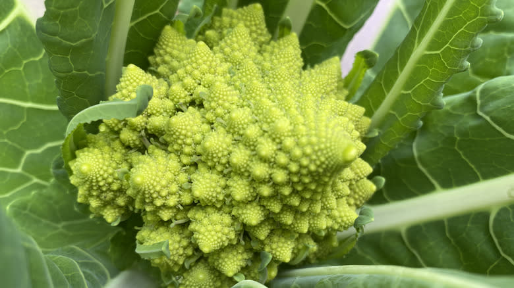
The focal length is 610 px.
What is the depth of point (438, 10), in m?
0.245
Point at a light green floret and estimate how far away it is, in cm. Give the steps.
Location: (102, 176)
Edges: (95, 135), (110, 222)
Size in pixels = sqrt((110 - 95)^2 + (222 - 135)^2) = 88 px
Actual size: about 3.5 cm
Depth = focal length * actual size / size in pixels = 610 * 3.5 / 88 = 24.3 cm
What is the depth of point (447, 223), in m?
0.285
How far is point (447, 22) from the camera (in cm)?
24.4
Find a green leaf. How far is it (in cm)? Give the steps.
Location: (57, 219)
Edges: (10, 204), (110, 237)
Size in pixels = sqrt((110 - 10)^2 + (237 - 204)^2) = 105 px
Actual size: about 5.1 cm
Depth = focal length * actual size / size in pixels = 610 * 5.1 / 105 = 29.6 cm
